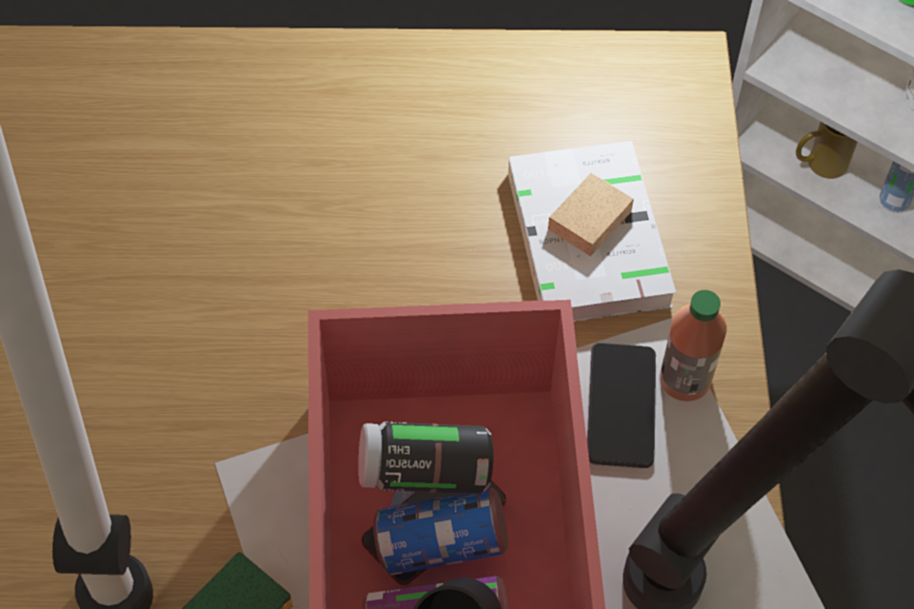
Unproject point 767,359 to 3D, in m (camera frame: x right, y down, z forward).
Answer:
(0.540, 0.095, 2.712)

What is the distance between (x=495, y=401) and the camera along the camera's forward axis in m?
1.676

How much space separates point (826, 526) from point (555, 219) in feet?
3.435

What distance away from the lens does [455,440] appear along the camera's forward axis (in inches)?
58.41

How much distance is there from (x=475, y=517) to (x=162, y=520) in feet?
1.103

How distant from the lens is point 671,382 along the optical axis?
1662 mm

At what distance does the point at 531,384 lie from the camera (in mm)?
1667

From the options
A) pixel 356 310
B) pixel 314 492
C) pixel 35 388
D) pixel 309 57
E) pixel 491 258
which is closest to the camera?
pixel 35 388

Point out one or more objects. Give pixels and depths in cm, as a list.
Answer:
- box (590,214): 174.4 cm
- book (618,261): 174.0 cm

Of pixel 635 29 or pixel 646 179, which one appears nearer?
pixel 646 179

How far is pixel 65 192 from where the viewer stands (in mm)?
1823

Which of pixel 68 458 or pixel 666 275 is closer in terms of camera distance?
pixel 68 458

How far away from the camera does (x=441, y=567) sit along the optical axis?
1573 mm

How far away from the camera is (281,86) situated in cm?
191.2

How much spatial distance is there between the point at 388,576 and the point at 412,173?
0.508m

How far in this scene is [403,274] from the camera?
5.794ft

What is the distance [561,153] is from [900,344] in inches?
33.43

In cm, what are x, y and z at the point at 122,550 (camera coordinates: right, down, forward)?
(-30.7, 22.6, 143.4)
